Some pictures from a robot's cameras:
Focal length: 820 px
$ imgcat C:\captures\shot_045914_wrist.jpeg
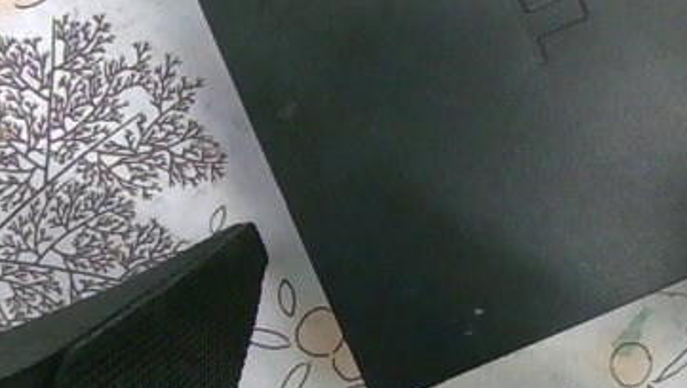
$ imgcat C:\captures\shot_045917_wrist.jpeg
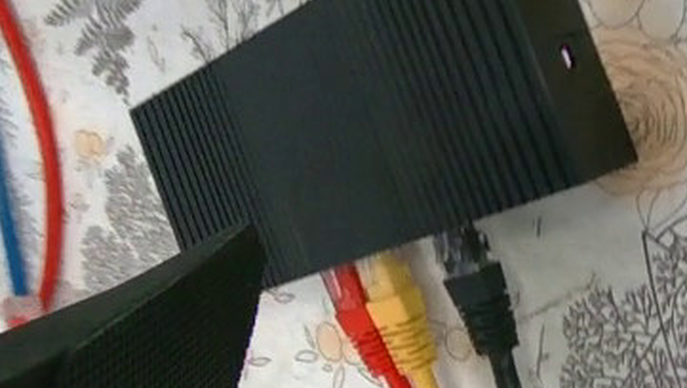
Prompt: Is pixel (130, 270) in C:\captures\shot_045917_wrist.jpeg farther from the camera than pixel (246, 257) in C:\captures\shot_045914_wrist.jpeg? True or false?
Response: true

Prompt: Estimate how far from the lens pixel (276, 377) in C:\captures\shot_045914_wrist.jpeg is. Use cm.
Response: about 16.3 centimetres

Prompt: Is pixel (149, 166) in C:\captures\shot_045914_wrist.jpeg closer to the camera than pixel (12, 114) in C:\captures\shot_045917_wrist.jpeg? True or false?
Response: true

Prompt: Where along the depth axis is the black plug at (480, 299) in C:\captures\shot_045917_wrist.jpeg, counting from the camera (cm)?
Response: about 20.3 centimetres

